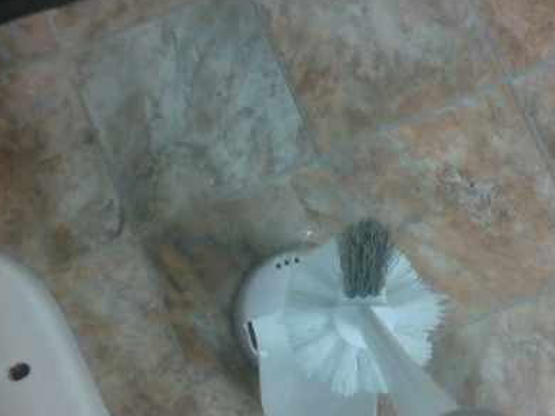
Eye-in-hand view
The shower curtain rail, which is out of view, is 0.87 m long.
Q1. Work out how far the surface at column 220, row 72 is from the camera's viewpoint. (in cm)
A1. 87.4

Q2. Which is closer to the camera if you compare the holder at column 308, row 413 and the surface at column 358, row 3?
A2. holder at column 308, row 413

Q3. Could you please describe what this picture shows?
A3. A white brush with a grey tuft of bristles is seen from above next to a white plastic holder on a mottled brown and grey tiled floor, with part of a white object at the left edge.

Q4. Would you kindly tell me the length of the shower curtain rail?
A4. 0.87 m

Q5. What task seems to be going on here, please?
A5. A toilet brush seems to be being taken out of its holder or put back into it.

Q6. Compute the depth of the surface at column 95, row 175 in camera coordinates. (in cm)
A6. 86.9

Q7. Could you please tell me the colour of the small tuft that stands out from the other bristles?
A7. Dark grey

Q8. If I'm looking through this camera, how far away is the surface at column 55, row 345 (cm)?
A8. 83.4

